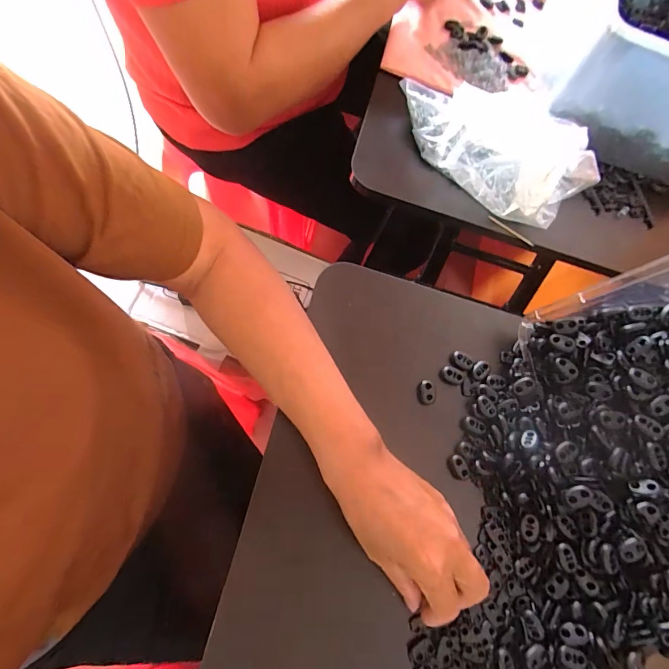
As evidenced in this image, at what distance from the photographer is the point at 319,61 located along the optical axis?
0.445 metres

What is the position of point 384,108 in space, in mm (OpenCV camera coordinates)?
(59, -271, 457)

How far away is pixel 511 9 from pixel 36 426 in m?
0.735

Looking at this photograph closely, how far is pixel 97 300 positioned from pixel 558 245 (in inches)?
17.84

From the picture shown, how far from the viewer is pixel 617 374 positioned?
0.329 meters

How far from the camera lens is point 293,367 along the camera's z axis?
289mm

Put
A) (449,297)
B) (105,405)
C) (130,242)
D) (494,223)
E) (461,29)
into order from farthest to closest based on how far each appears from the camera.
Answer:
(461,29) → (494,223) → (449,297) → (105,405) → (130,242)

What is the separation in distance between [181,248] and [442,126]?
1.039 ft

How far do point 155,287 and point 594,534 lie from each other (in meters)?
0.658

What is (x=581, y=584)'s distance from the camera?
0.307 metres

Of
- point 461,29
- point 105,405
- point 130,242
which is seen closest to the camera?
point 130,242

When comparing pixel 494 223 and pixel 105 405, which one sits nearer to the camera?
pixel 105 405

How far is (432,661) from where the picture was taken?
11.53 inches

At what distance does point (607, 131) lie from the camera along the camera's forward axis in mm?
448

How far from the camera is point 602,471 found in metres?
0.315

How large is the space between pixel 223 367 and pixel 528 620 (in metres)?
0.509

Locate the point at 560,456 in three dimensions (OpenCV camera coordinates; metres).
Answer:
(0.192, 0.104, 0.325)

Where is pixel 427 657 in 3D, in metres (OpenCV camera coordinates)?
(0.072, 0.248, 0.294)

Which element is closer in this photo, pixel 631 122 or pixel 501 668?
pixel 501 668

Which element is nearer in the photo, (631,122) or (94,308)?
(94,308)

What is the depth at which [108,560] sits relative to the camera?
318 mm

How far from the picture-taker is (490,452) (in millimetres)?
341

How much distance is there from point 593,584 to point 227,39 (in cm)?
58.2
